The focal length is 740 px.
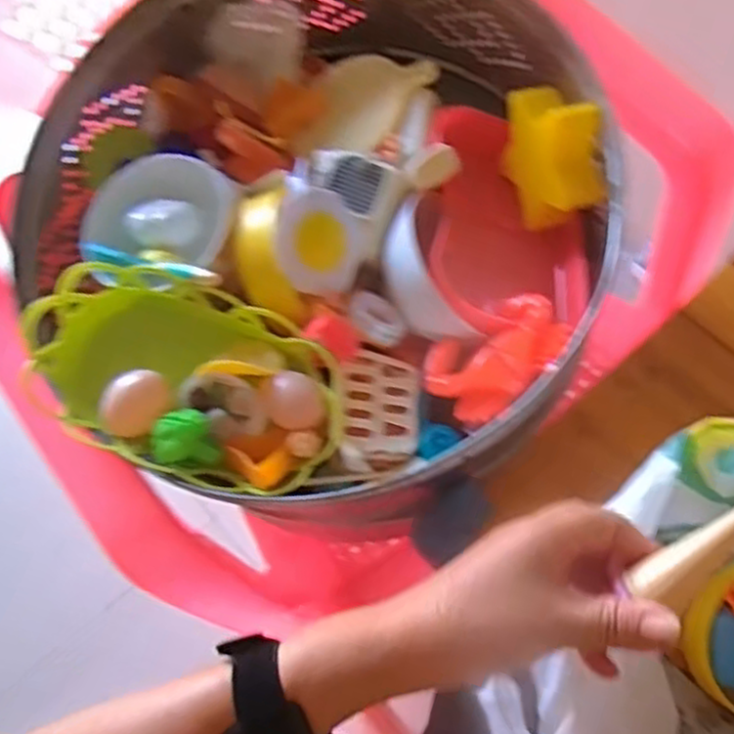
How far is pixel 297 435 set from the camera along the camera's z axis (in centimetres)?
47.3

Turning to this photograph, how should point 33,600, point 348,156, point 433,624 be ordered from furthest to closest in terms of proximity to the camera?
point 33,600 > point 348,156 > point 433,624

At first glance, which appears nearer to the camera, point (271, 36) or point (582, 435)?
point (582, 435)

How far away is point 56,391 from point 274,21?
0.330m

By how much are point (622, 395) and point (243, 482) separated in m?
0.285

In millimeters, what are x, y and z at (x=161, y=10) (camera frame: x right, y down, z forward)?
(-136, -241, 582)

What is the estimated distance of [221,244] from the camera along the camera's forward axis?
52.1cm

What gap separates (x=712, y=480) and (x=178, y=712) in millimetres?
293

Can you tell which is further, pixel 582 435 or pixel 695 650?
pixel 582 435

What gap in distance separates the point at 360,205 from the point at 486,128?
131mm

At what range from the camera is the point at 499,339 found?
1.600 feet

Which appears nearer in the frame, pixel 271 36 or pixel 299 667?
pixel 299 667

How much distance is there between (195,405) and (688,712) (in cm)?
36.5

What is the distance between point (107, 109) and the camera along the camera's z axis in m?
0.608

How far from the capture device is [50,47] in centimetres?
62.1

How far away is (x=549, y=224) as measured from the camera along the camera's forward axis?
22.41 inches

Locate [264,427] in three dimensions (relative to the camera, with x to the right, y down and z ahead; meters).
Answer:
(-0.062, 0.043, 0.488)

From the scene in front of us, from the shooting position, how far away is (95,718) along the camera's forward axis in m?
0.314

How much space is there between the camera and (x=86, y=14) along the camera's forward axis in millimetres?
627

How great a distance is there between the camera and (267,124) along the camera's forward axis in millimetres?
611

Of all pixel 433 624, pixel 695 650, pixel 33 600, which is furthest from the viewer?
pixel 33 600

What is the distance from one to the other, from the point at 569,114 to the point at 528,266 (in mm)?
105

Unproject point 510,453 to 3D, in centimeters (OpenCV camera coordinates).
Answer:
(10.6, 6.4, 52.3)
